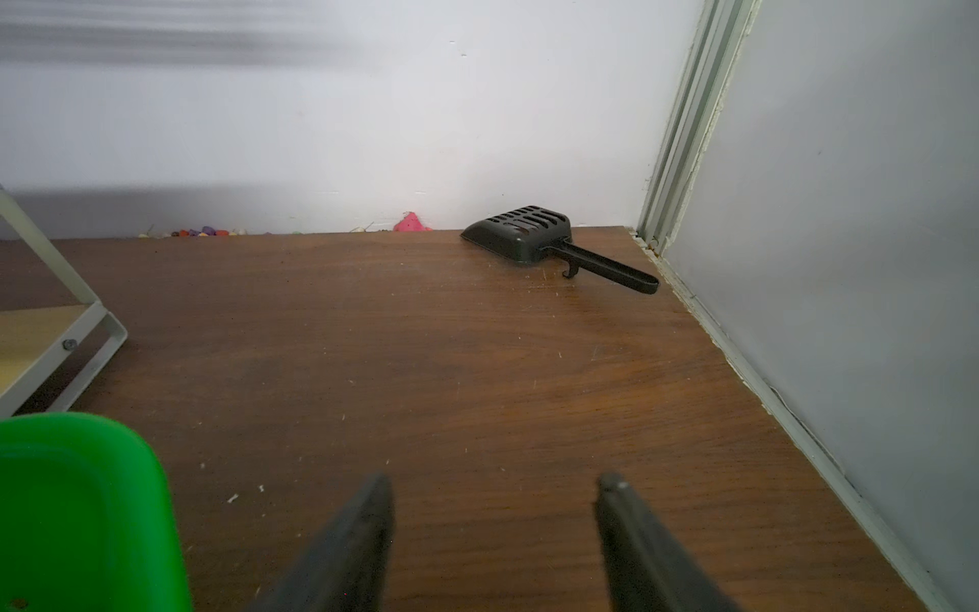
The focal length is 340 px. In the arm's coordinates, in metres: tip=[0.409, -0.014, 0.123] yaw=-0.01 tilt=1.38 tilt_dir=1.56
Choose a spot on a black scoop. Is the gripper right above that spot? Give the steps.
Black scoop: pixel (528, 234)
Going straight down, the gripper lands: below the picture
Offset right in the picture ~ 0.037 m
Offset up in the picture ~ 0.284 m
Picture right, in the arm's axes = (cos(yaw), sin(yaw)) = (cos(-0.01), sin(-0.01)) = (1.000, -0.010)
Picture up, in the arm's axes = (-sin(yaw), cos(yaw)) = (0.010, 1.000)
Move = offset right * picture right + offset up * picture up = 0.037 * (1.000, -0.010) + 0.284 * (0.010, 1.000) = (0.040, 0.284) m
Target = tip + move = (0.409, -0.014) + (0.040, 0.284) = (0.449, 0.270) m
Length of the move = sqrt(0.040**2 + 0.284**2) = 0.287 m
Lined up (within 0.02 m)? 0.287 >= 0.02, so no
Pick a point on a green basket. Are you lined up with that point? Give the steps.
Green basket: pixel (93, 487)
Going straight down, the gripper lands: below the picture
Offset right in the picture ~ -0.131 m
Offset up in the picture ~ 0.008 m
Picture right, in the arm's axes = (cos(yaw), sin(yaw)) = (cos(-0.01), sin(-0.01)) = (1.000, -0.010)
Picture up, in the arm's axes = (-sin(yaw), cos(yaw)) = (0.010, 1.000)
Move = offset right * picture right + offset up * picture up = -0.131 * (1.000, -0.010) + 0.008 * (0.010, 1.000) = (-0.131, 0.009) m
Target = tip + move = (0.409, -0.014) + (-0.131, 0.009) = (0.278, -0.005) m
Length of the move = sqrt((-0.131)**2 + 0.009**2) = 0.131 m
Lined up (within 0.02 m)? 0.131 >= 0.02, so no
